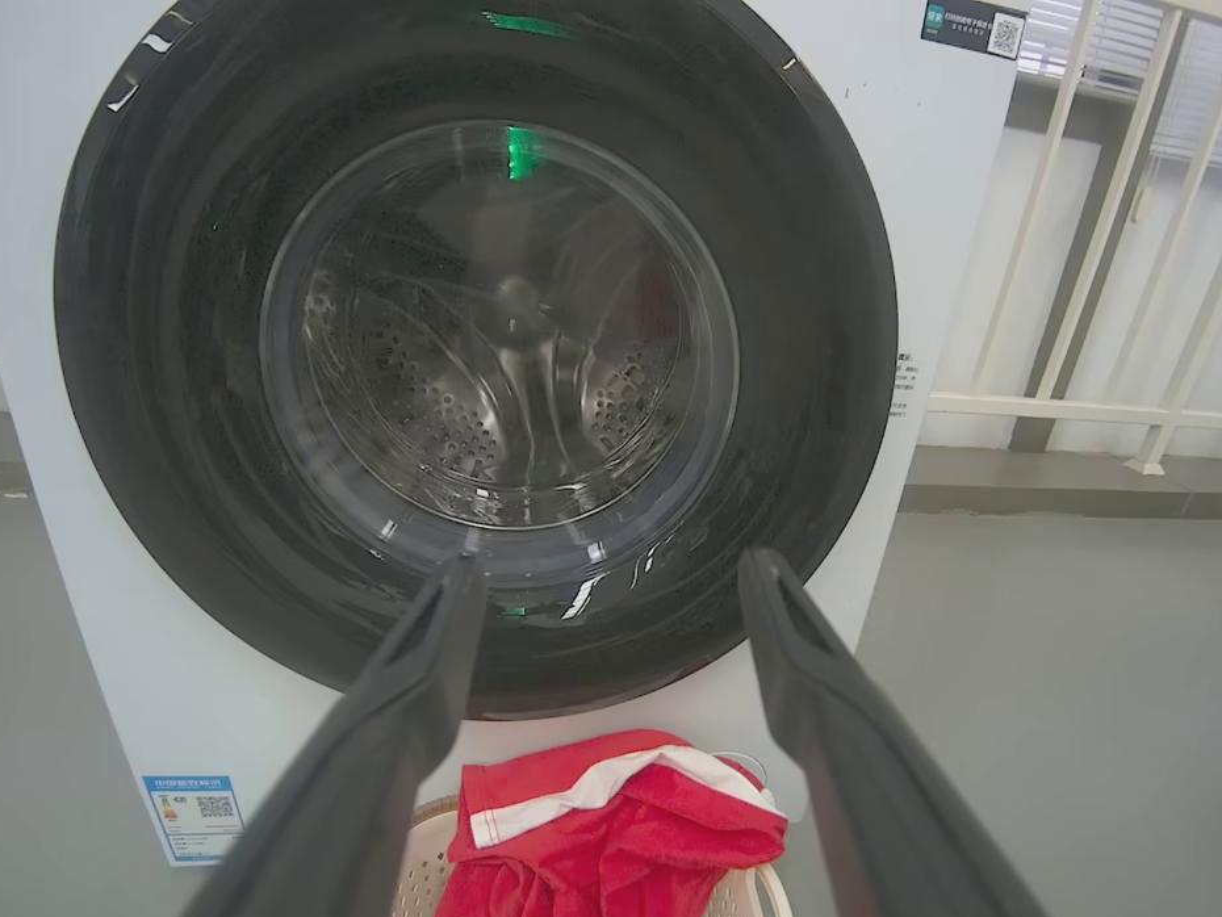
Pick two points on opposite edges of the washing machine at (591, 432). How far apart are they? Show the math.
Real span ≈ 60.1 cm
Edges: (19, 432), (916, 432)
Span in the image = 916 − 19 = 897 px
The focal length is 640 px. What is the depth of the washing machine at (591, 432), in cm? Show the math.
Depth = focal length × real span / span in the image = 640 × 60.1 / 897 = 42.9 cm
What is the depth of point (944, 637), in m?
1.04
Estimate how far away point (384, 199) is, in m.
0.37
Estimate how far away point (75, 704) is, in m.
0.74
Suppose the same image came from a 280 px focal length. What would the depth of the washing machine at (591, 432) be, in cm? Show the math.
Depth = focal length × real span / span in the image = 280 × 60.1 / 897 = 18.8 cm
